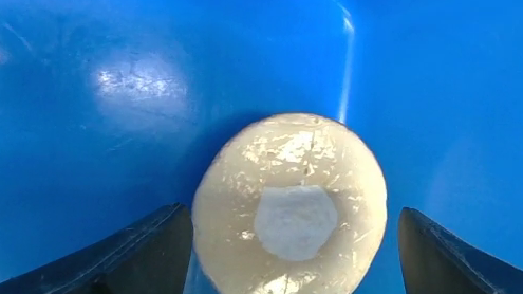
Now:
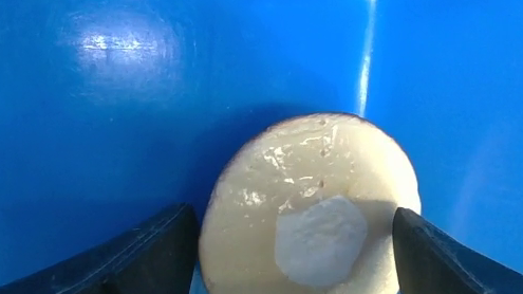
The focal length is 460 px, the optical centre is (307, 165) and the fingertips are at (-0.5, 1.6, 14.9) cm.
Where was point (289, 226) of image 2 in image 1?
[270, 205]
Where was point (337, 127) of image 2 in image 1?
[314, 126]
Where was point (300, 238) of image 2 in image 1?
[280, 218]
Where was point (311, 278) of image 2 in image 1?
[288, 254]
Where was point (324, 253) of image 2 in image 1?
[301, 233]
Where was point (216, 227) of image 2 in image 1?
[209, 203]
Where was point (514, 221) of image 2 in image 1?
[466, 212]
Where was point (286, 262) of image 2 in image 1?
[268, 239]
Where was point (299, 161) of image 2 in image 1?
[280, 152]
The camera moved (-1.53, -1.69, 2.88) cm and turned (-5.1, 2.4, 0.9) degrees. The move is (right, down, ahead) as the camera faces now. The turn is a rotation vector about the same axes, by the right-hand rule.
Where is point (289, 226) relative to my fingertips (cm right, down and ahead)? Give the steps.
Match in image 1: (270, 205)
Lens distortion: small
Without the rotation = (270, 205) rotated by (5.1, -2.4, -0.9) degrees = (251, 165)
Disparity in y = 165 − 226 = -61 px
Pixels from centre = 165 − 165 = 0 px
Depth = (focal length × move down − pixels from centre × move ahead) ÷ disparity = (460 × (-1.69) − 0 × 2.88) ÷ (-61) = (-777.4 − 0) ÷ (-61) = -777.4 ÷ (-61) = 12.7 cm
Right of the camera = (x − centre x) × depth ÷ focal length = (289 − 307) × 12.7 ÷ 460 = -0.5 cm
Down from the camera = (y − centre y) × depth ÷ focal length = (226 − 165) × 12.7 ÷ 460 = 1.7 cm
From the fingertips = (right, down, depth) − fingertips = (-0.5, 1.7, 12.7) − (-0.5, 1.6, 14.9) = (0.0, 0.1, -2.2) cm
Would the fingertips close on that exact spot? maybe
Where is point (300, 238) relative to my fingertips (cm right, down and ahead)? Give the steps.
Match in image 1: (280, 218)
Lens distortion: small
Without the rotation = (280, 218) rotated by (5.1, -2.4, -0.9) degrees = (261, 177)
Disparity in y = 177 − 238 = -61 px
Pixels from centre = 177 − 165 = 12 px
Depth = (focal length × move down − pixels from centre × move ahead) ÷ disparity = (460 × (-1.69) − 12 × 2.88) ÷ (-61) = (-777.4 − 34.56) ÷ (-61) = -811.96 ÷ (-61) = 13.3 cm
Right of the camera = (x − centre x) × depth ÷ focal length = (300 − 307) × 13.3 ÷ 460 = -0.2 cm
Down from the camera = (y − centre y) × depth ÷ focal length = (238 − 165) × 13.3 ÷ 460 = 2.1 cm
From the fingertips = (right, down, depth) − fingertips = (-0.2, 2.1, 13.3) − (-0.5, 1.6, 14.9) = (0.3, 0.5, -1.6) cm
Would the fingertips close on that exact spot? yes
